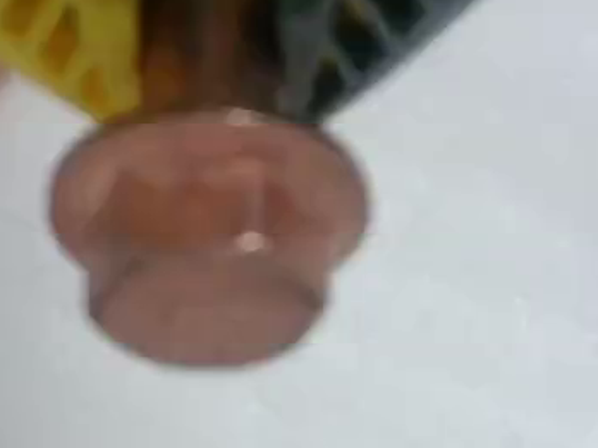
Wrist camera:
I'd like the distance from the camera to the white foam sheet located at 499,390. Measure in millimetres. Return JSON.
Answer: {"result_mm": 239}
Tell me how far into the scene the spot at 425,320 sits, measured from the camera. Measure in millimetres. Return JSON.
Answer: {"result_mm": 239}
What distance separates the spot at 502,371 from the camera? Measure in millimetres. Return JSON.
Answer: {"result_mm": 240}
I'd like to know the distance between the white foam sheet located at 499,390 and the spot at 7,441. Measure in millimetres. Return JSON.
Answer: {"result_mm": 148}
